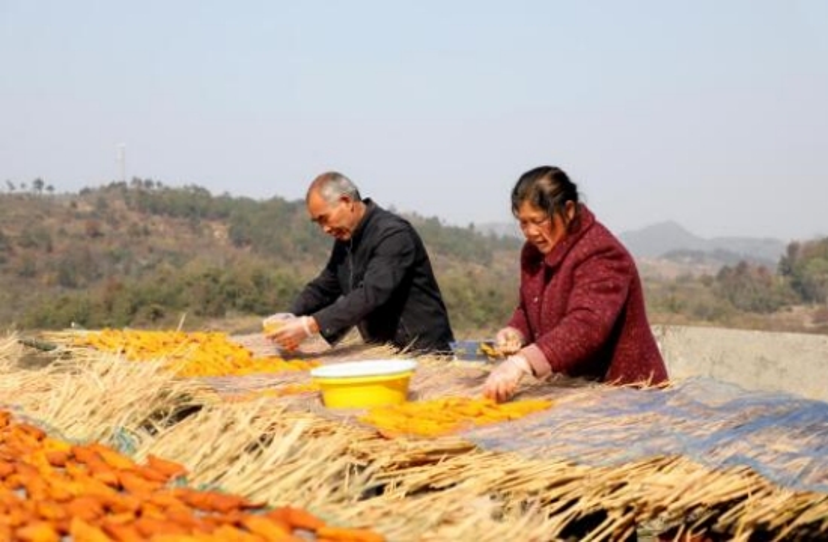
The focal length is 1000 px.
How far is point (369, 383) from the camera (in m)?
3.369
